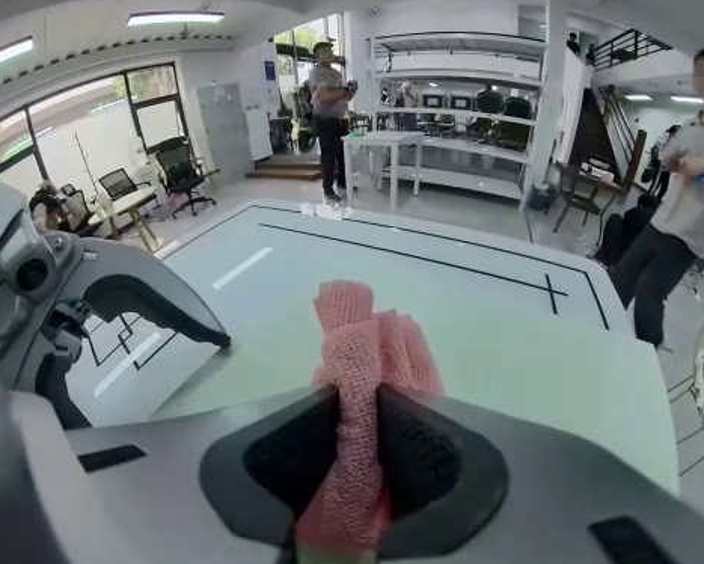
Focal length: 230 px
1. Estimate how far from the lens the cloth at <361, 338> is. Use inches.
4.2 in
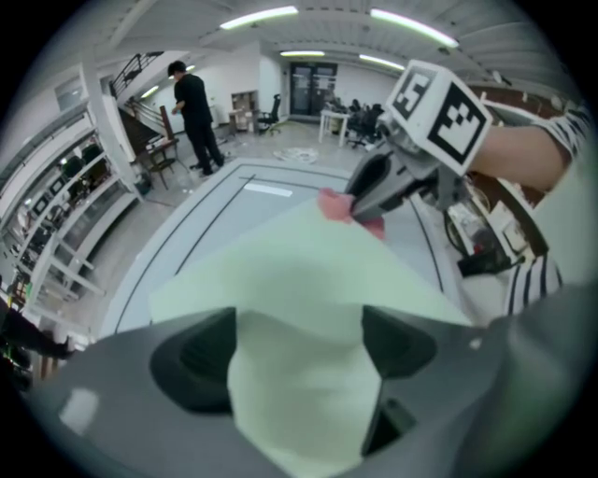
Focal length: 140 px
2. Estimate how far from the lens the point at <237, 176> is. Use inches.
13.2 in
